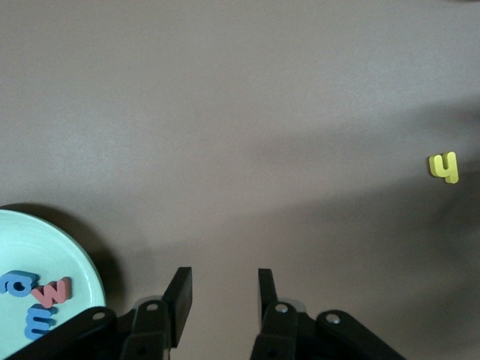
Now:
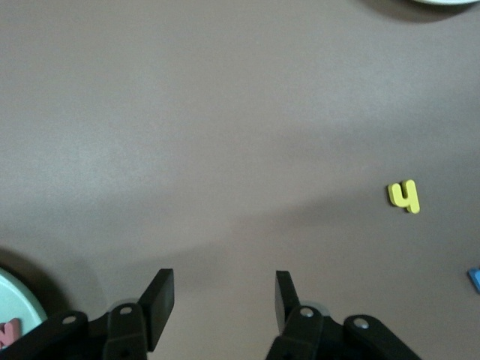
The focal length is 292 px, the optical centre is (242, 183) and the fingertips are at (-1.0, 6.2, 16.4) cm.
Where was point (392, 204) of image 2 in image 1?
[432, 174]
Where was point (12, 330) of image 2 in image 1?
[64, 287]
